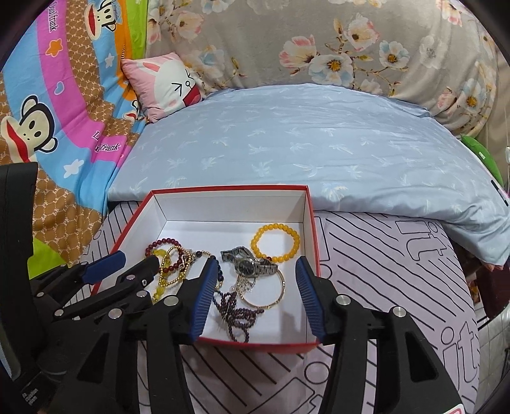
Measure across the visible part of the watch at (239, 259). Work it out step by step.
Physical span: about 6.4 cm
Opposite edges: (223, 250), (268, 275)
Span in pixels = sqrt((268 - 223)^2 + (275 - 250)^2) = 51 px
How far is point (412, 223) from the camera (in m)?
0.252
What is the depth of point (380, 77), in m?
0.649
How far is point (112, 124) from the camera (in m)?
0.491
